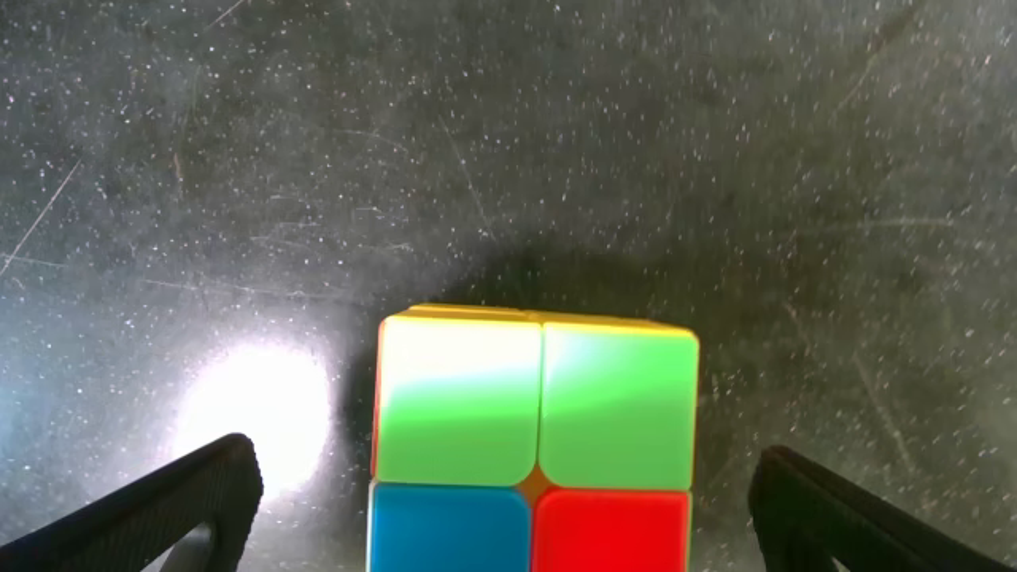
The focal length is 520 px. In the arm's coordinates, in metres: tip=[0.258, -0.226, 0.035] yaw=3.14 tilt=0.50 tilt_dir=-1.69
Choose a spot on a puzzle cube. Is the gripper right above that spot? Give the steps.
Puzzle cube: at (534, 453)
Going straight down, the gripper lands at: (507, 450)
Error right in the picture ≈ 0.003 m
Error up in the picture ≈ 0.006 m
Picture right, in the arm's axes = (cos(yaw), sin(yaw)) = (cos(3.14), sin(3.14)) = (-1.000, 0.002)
Picture up, in the arm's axes = (-sin(yaw), cos(yaw)) = (-0.002, -1.000)
Move = error right · picture right + error up · picture up = 0.003 · (-1.000, 0.002) + 0.006 · (-0.002, -1.000) = (-0.003, -0.006) m
New position = tip + move = (0.258, -0.226) + (-0.003, -0.006) = (0.255, -0.232) m
Distance to move = √((-0.003)² + (-0.006)²) = 0.007 m
Lined up (within 0.02 m)? 0.007 < 0.02, so yes
